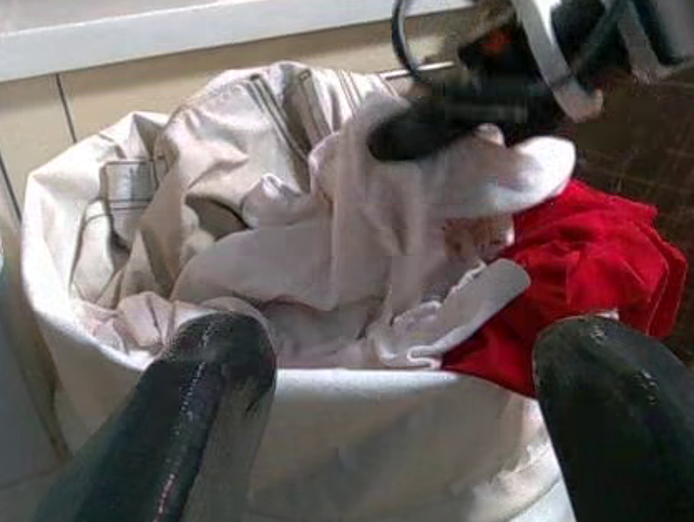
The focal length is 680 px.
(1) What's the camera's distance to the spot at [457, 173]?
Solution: ~0.37 m
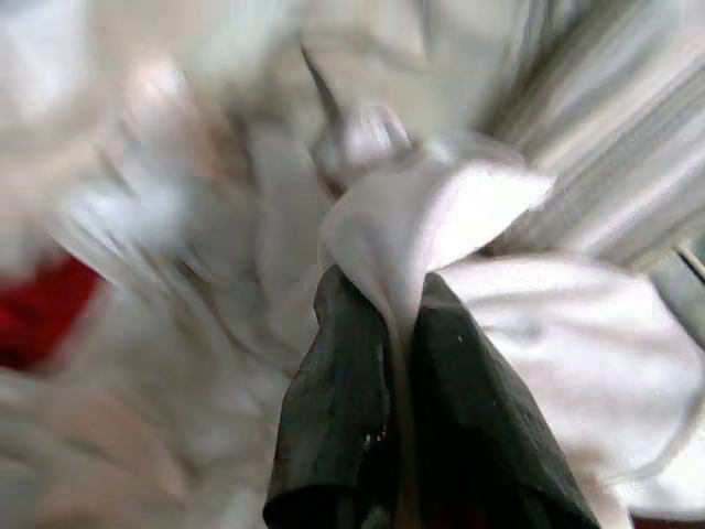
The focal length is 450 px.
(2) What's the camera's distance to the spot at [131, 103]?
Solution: ~0.22 m
